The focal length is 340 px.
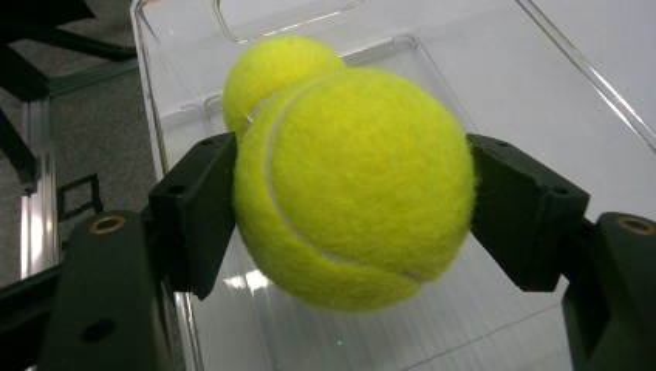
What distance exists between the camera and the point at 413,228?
8.3cm

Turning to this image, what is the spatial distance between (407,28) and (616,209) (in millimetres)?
166

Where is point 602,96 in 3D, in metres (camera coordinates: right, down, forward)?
(0.167, -0.054, 0.202)

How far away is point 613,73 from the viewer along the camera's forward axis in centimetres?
20.9

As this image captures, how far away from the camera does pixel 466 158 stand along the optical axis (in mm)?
94

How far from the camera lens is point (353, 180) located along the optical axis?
0.270 feet

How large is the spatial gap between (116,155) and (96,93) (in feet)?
0.896

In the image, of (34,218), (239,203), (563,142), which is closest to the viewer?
(239,203)

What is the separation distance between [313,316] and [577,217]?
119mm

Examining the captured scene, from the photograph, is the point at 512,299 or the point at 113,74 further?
the point at 113,74

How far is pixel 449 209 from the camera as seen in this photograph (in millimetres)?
87

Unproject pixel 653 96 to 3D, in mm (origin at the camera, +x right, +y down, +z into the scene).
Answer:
(195, -53, 200)

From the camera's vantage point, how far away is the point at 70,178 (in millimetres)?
984

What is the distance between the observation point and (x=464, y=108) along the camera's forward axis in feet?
0.669

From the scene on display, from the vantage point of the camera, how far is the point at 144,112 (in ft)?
3.496

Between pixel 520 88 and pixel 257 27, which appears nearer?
pixel 520 88

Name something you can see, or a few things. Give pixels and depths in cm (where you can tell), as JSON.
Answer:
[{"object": "clear tray", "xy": [166, 47]}, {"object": "held tennis ball", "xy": [351, 186], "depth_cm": 8.2}]

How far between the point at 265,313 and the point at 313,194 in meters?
0.103
